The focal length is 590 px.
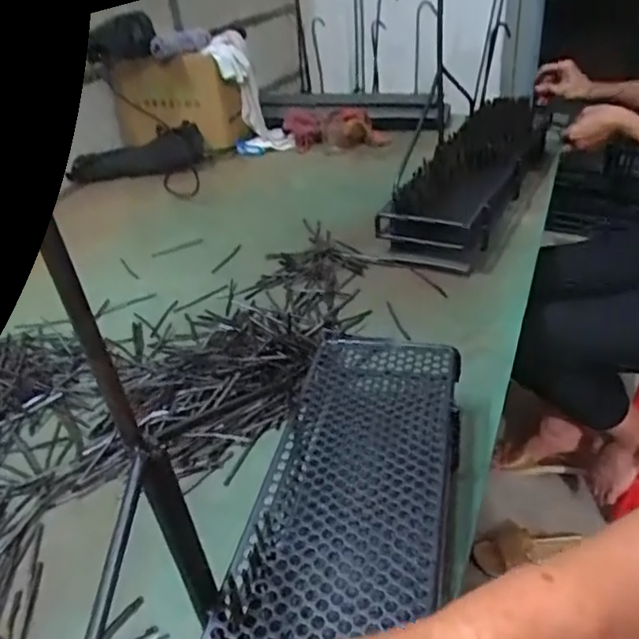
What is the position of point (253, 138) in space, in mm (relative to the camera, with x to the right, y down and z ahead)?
(-180, -496, 1601)

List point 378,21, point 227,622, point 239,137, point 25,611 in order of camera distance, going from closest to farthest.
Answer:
1. point 227,622
2. point 25,611
3. point 239,137
4. point 378,21

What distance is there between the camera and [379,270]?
0.936 m

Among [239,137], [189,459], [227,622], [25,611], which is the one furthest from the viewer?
[239,137]

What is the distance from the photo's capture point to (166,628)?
1.533 ft

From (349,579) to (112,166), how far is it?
48.55 inches

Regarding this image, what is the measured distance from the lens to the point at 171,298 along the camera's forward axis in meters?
0.950

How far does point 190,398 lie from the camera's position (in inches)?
26.29

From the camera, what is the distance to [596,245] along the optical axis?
3.392 ft

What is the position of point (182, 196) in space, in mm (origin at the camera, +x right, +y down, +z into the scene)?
(-301, -271, 1289)

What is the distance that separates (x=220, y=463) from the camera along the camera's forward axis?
24.24 inches

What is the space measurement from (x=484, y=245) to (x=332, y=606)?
2.159 ft

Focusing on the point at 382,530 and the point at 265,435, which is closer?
the point at 382,530

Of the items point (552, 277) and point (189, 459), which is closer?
point (189, 459)

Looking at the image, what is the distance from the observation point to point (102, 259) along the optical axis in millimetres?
1040

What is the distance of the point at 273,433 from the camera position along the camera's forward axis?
0.637 meters

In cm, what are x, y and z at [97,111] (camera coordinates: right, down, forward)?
(-63.9, -60.1, 168.9)

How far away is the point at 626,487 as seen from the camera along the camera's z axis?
42.34 inches

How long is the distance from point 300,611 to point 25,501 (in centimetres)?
35.7

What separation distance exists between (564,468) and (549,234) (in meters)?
1.391

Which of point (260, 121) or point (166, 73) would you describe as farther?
point (260, 121)

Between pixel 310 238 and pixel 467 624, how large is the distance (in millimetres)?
851

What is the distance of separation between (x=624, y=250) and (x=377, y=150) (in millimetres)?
592
